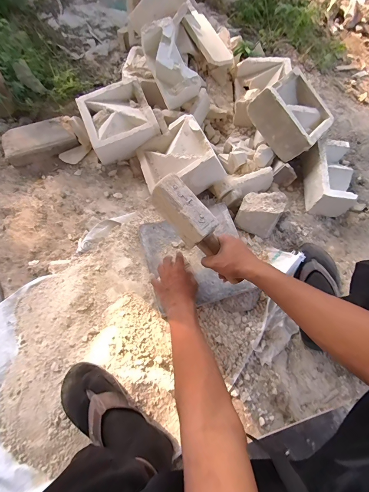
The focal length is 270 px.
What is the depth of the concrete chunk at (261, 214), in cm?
75.6
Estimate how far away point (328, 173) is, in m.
0.764
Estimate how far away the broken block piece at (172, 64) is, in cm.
79.2
